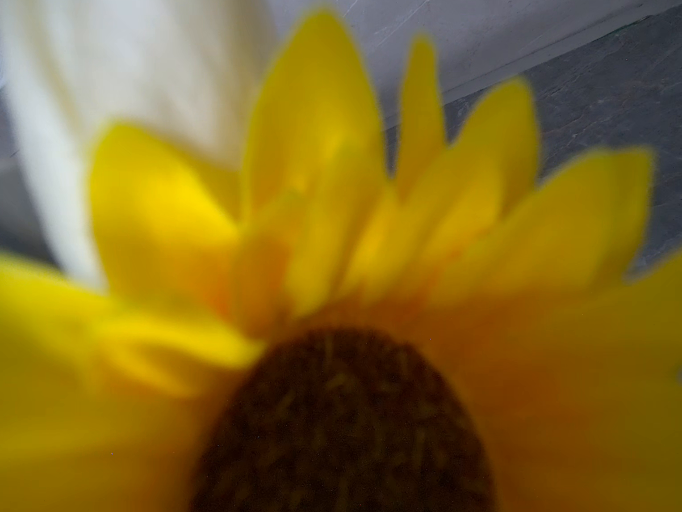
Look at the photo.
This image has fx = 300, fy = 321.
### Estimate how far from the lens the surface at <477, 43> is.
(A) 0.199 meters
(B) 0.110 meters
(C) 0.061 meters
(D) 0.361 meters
D

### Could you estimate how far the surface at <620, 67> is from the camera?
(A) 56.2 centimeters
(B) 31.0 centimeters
B

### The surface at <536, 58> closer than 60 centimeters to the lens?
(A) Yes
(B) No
A

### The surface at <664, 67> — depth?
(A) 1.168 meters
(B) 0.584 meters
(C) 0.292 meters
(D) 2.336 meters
C

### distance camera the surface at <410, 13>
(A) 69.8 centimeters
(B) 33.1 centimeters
B

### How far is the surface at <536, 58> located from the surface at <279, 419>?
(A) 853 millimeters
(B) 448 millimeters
B

